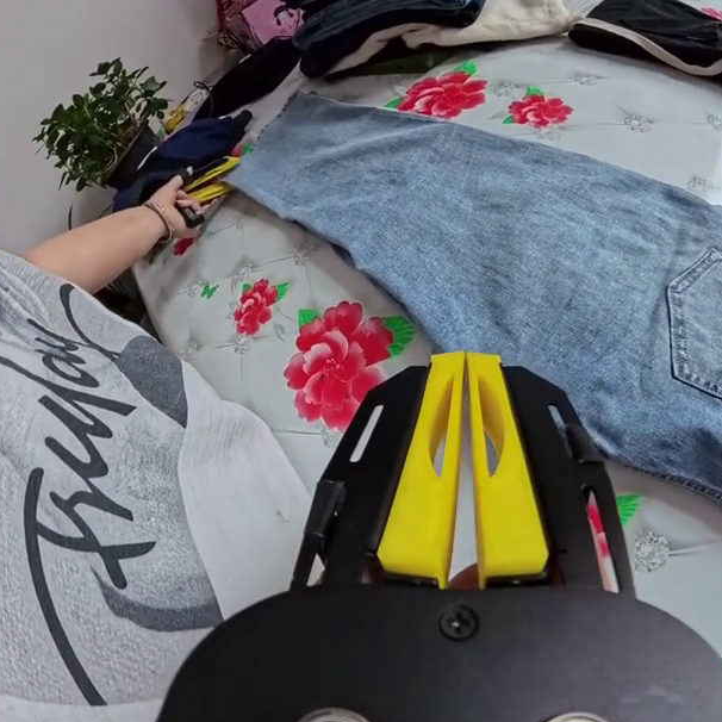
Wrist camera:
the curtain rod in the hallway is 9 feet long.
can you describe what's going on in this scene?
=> someone in a grey top with dark lettering is using a yellow and black gripper to hold one end of some denim laid out on a floral surface. another gripper of the same kind is in the foreground. there are more folded clothes at the back and a leafy plant off to the left.
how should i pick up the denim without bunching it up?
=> grip an edge and lift slowly
Check whether the distance from the camera to the light blue jeans at pixel (x=540, y=257) exceeds 8 inches.
=> yes
How far is it from the surface at (x=392, y=318) over to the light blue jeans at pixel (x=540, y=257), in inches? Leave out the unit.
=> 7.6
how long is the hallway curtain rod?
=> the hallway curtain rod is 9 feet long.
Are the camera and the surface at (x=416, y=151) more than 25 inches apart?
=> no
Estimate the camera's range to the surface at (x=392, y=318). Report lengths in inches. Leave out the unit.
=> 16.3
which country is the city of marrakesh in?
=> marrakesh is in morocco.
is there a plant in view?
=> yes, a leafy green one
